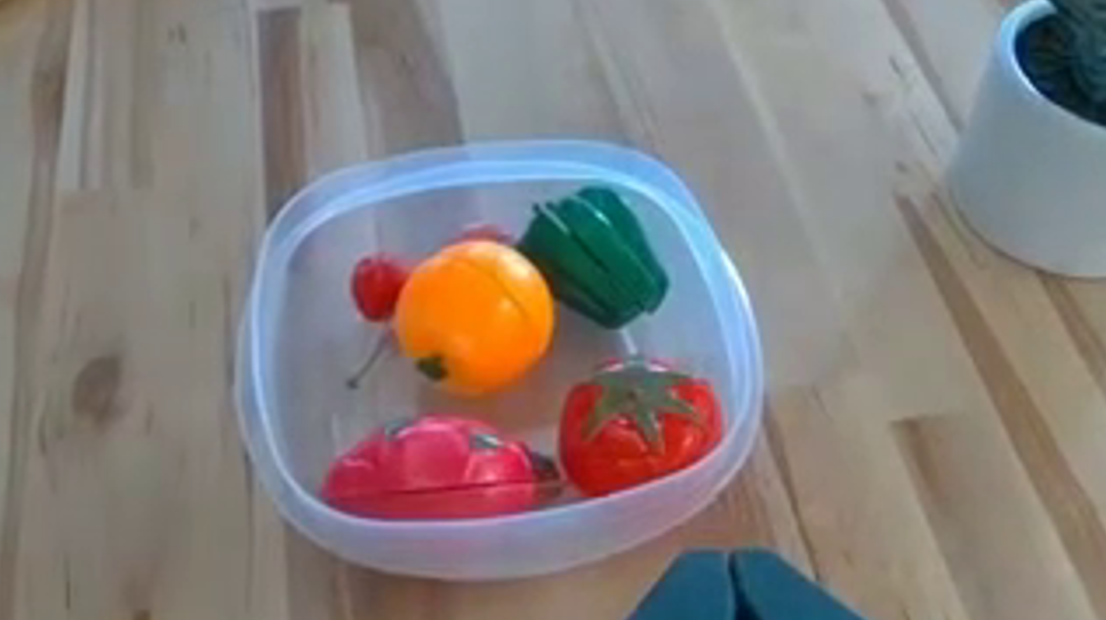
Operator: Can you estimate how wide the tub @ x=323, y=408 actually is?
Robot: 19 cm
